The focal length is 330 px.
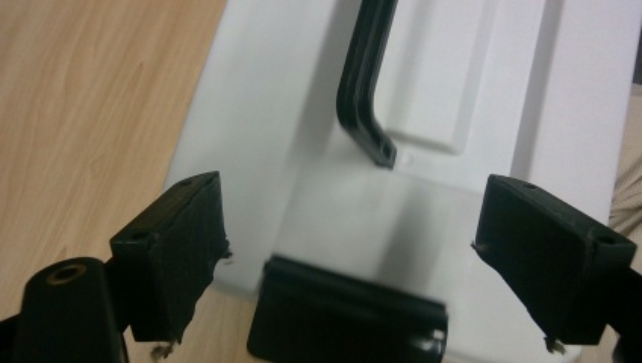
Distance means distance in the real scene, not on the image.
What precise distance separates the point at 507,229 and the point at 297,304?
0.08 metres

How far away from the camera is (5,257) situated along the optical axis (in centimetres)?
28.3

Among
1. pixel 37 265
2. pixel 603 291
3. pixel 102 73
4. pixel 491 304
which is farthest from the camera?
pixel 102 73

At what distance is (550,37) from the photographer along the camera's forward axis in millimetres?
162

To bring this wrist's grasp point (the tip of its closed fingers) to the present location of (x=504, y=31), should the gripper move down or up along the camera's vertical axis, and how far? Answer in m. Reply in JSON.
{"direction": "up", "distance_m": 0.083}

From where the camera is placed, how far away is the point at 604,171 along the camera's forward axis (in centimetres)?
15.2

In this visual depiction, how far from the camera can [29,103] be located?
0.996ft

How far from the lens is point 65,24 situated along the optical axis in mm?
314

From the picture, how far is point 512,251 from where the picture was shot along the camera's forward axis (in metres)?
0.09

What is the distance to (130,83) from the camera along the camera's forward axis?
30.2cm

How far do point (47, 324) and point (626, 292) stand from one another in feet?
0.34

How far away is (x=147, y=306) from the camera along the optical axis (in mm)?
68

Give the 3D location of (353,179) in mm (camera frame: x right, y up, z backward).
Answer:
(15, 1, -151)

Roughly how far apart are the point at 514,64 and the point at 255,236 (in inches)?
5.94

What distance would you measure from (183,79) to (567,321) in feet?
1.04

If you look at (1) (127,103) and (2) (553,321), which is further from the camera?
(1) (127,103)

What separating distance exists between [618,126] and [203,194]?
0.19 m

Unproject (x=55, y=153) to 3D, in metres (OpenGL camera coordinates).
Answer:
(-0.241, 0.026, -0.295)

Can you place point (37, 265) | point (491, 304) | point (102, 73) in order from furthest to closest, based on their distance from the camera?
point (102, 73), point (37, 265), point (491, 304)

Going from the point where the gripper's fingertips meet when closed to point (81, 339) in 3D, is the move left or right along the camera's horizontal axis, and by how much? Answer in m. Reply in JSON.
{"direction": "left", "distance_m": 0.046}

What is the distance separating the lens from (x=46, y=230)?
0.28 m

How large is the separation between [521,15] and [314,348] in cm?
18.3

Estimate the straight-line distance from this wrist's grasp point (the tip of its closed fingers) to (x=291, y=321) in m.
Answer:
0.05

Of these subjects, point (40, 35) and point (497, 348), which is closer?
point (497, 348)

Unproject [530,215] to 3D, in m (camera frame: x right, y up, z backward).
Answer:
(0.051, -0.008, -0.079)

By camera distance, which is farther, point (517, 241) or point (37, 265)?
point (37, 265)

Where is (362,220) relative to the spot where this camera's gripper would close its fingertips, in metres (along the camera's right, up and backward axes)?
(0.009, -0.010, -0.035)
